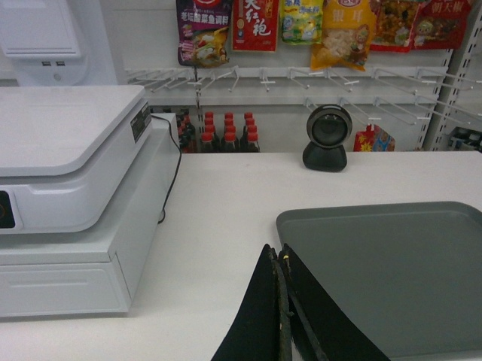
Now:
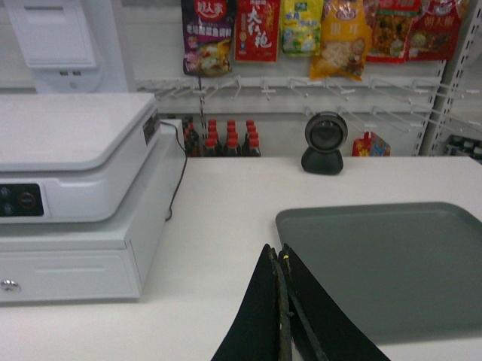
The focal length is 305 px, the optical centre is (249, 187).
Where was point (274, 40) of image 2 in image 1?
[273, 27]
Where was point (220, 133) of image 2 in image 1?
[217, 126]
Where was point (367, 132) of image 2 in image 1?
[370, 125]
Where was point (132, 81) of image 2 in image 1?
[122, 72]
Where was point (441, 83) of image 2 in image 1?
[447, 73]
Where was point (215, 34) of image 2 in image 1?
[211, 21]
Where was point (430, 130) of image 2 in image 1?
[434, 122]
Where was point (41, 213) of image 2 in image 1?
[12, 225]
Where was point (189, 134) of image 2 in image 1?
[185, 128]
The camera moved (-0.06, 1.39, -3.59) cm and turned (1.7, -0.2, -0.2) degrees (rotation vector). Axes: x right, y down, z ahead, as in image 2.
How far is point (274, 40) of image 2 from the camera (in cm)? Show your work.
Match in image 1: (273, 27)
Lens distortion: small
Without the rotation = (273, 27) rotated by (-1.7, 0.2, 0.2) degrees = (274, 38)
Disparity in y = 38 - 40 = -2 px, too small to triangulate
Depth by eye: about 99.2 cm
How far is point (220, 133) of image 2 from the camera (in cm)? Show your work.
Match in image 1: (217, 126)
Lens distortion: small
Without the rotation = (217, 126) rotated by (-1.7, 0.2, 0.2) degrees = (218, 135)
Disparity in x = 218 - 220 = -2 px, too small to triangulate
Depth by eye: about 111.9 cm
